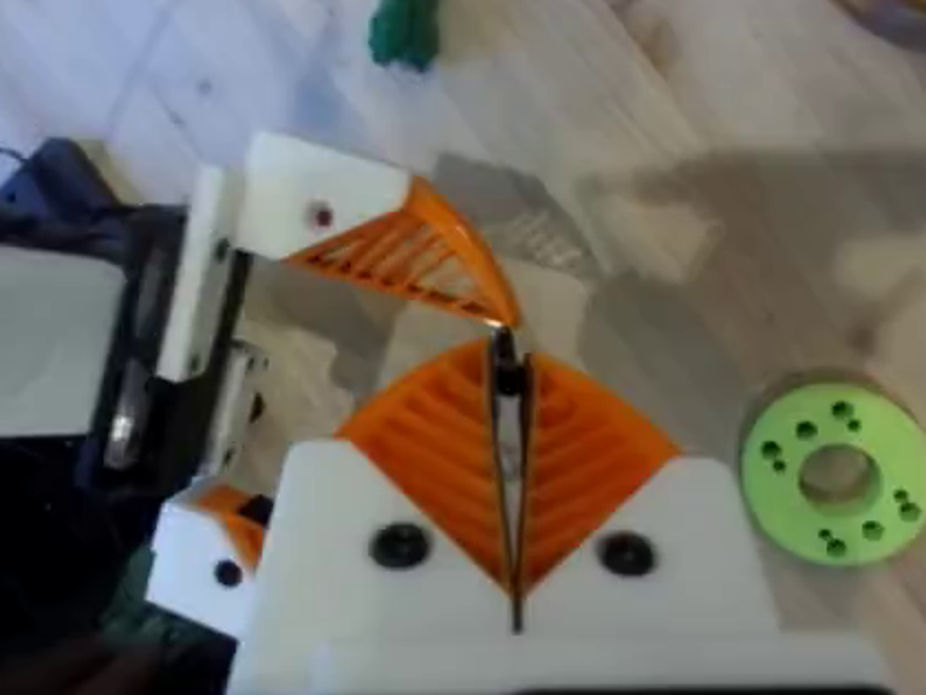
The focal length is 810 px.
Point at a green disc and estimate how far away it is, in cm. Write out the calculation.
Pixel: (832, 420)
Edge pixels: (798, 555), (878, 395)
Apparent size = √((878 − 798)² + (555 − 395)²) = 179 px
True size ≈ 8.8 cm
Depth = focal length × true size / apparent size = 810 × 8.8 / 179 = 39.8 cm
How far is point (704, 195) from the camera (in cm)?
40.1
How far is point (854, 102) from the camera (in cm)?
37.9
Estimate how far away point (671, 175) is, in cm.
40.3
